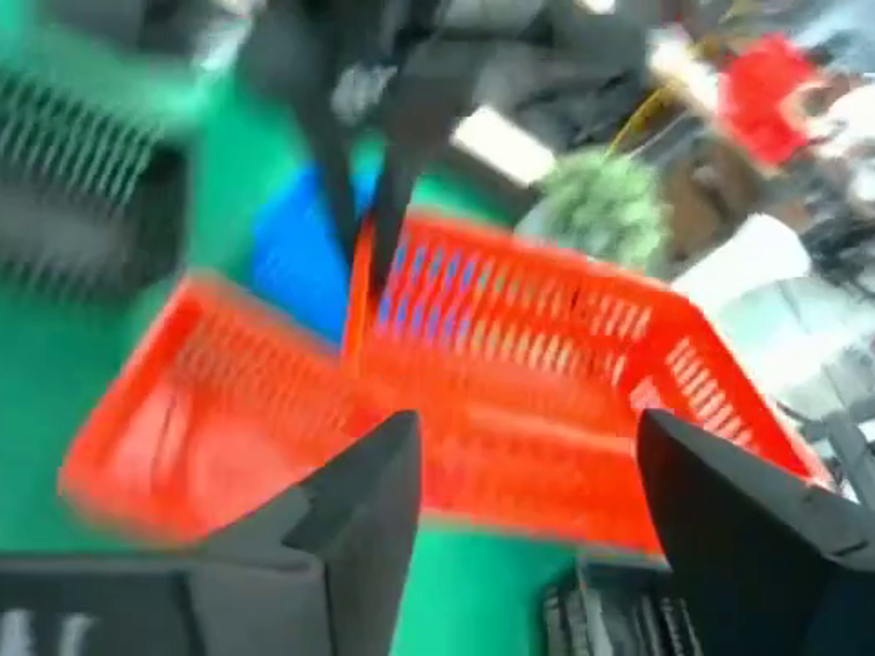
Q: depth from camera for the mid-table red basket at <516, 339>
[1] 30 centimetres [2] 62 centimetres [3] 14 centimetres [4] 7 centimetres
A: [1] 30 centimetres
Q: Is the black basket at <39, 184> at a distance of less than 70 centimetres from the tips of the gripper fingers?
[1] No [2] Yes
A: [2] Yes
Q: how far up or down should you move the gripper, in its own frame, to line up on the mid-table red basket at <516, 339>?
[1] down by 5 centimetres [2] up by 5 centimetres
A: [1] down by 5 centimetres
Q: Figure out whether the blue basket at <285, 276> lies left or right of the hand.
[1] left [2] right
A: [1] left
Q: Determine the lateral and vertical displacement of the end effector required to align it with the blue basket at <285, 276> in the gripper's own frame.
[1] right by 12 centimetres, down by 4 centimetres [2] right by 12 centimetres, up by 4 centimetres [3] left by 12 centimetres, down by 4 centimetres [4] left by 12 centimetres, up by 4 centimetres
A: [3] left by 12 centimetres, down by 4 centimetres
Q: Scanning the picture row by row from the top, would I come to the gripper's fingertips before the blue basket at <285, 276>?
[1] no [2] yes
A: [1] no
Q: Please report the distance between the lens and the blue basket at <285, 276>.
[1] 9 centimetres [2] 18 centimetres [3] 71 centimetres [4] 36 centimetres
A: [4] 36 centimetres
